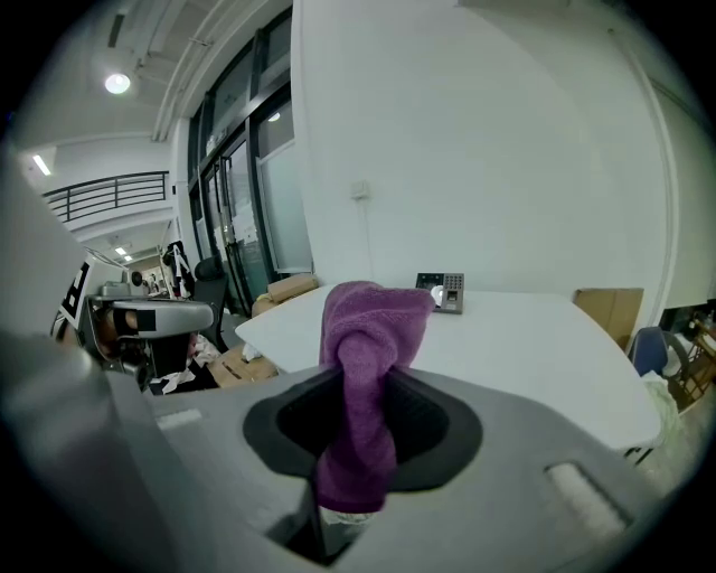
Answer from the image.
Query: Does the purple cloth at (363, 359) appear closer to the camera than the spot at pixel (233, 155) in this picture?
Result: yes
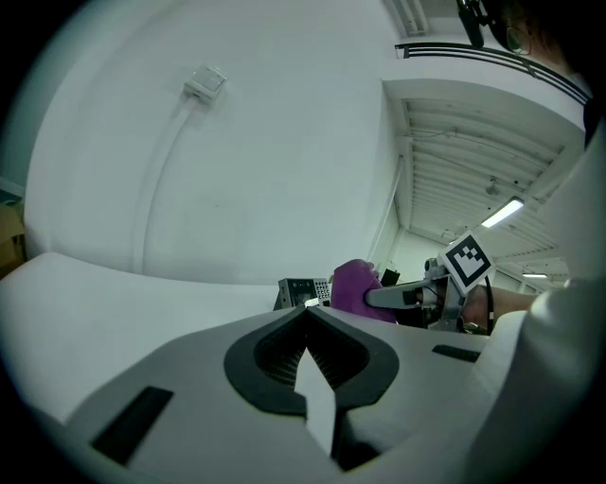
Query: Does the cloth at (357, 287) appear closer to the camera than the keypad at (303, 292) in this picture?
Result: yes
